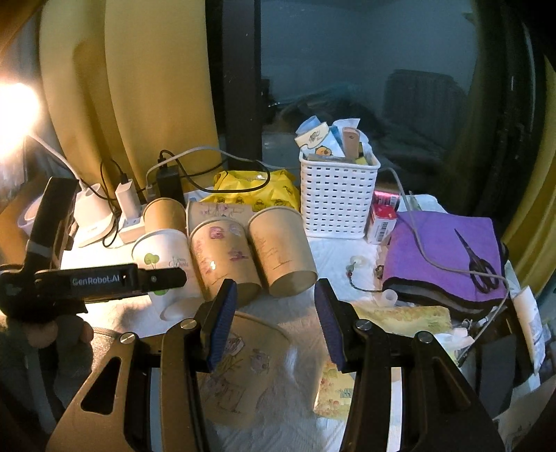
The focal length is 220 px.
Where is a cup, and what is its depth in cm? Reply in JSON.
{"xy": [277, 231], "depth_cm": 22.7}
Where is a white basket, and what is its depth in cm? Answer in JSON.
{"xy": [336, 192], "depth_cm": 25.9}
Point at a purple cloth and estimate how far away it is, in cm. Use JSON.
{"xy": [443, 247], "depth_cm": 22.5}
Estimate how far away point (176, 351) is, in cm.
6.0
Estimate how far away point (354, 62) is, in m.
0.29
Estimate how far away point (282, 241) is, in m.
0.22
